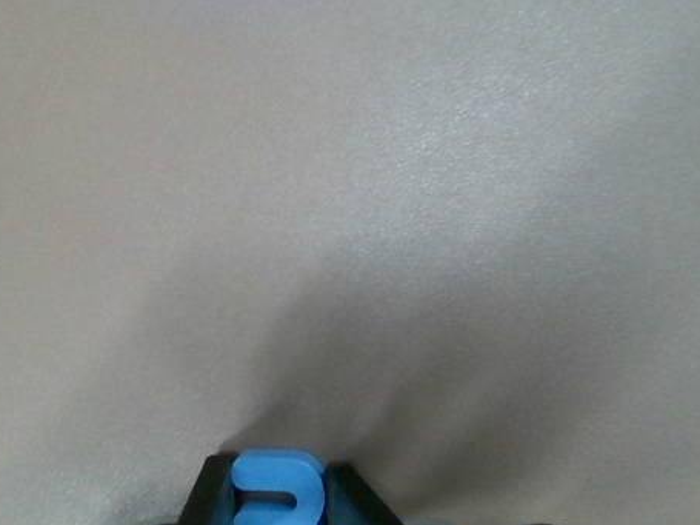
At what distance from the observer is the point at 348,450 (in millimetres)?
152

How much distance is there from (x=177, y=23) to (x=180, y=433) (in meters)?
0.109

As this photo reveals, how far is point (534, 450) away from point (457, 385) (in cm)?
2.4

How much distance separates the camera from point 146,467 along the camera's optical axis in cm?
15.7

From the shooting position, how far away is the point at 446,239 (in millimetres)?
150

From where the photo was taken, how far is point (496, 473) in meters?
0.149

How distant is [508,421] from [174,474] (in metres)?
0.088

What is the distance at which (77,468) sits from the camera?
0.159 meters

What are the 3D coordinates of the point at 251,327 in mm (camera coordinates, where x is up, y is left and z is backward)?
(-17, 26, -155)

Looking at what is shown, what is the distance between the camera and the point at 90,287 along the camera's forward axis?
0.159 m

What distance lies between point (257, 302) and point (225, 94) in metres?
0.055

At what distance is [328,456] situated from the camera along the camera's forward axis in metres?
0.153

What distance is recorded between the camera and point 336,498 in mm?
139

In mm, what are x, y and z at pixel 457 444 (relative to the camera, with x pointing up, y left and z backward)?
(-46, -27, -150)

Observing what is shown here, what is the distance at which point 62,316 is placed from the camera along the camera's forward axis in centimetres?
16.0

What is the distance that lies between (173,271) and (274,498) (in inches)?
2.52

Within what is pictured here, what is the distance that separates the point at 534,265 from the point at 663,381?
0.135ft

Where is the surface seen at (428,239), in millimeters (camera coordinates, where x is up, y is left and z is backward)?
(6, -20, -151)
